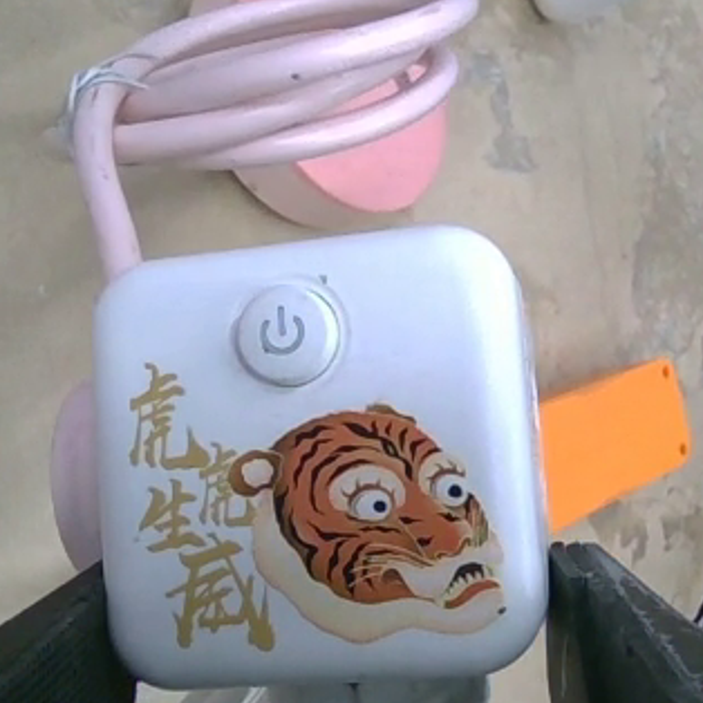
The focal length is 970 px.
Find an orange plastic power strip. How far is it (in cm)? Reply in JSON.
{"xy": [616, 435], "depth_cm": 40.5}
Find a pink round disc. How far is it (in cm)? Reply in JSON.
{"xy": [327, 191], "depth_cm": 31.8}
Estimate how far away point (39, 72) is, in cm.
28.9
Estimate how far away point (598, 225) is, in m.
0.47
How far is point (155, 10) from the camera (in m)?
0.32
